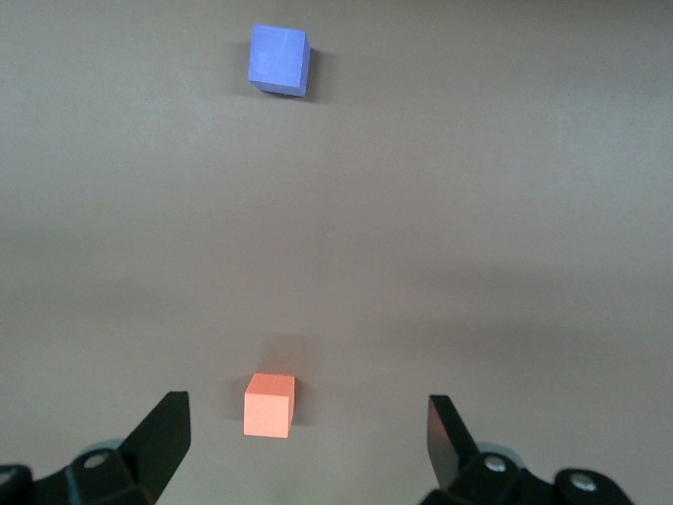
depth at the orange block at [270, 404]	54.4 centimeters.
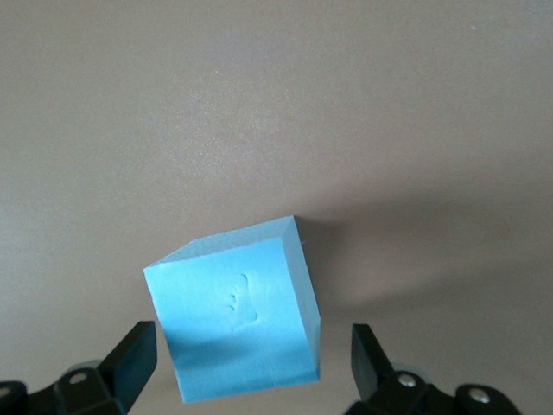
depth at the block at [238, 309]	12.2 centimeters.
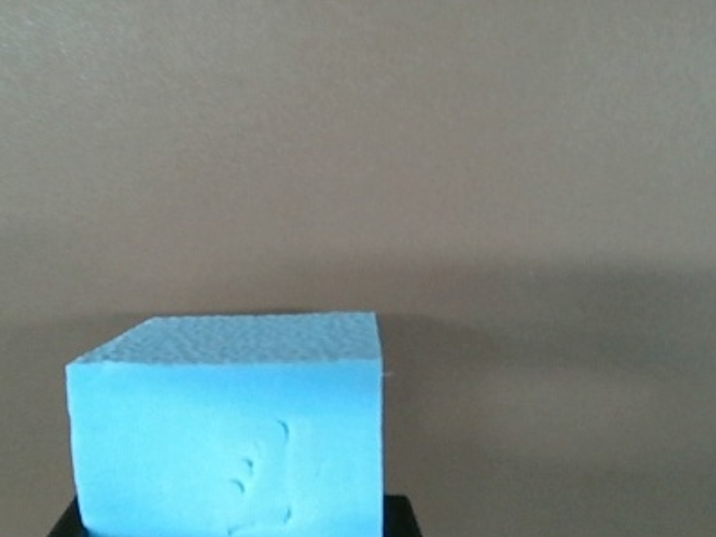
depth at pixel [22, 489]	21.2 centimeters.
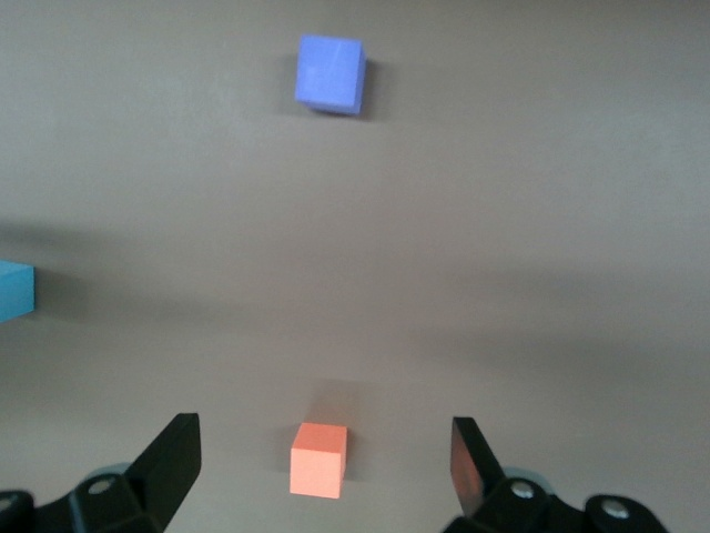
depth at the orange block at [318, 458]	51.1 centimeters.
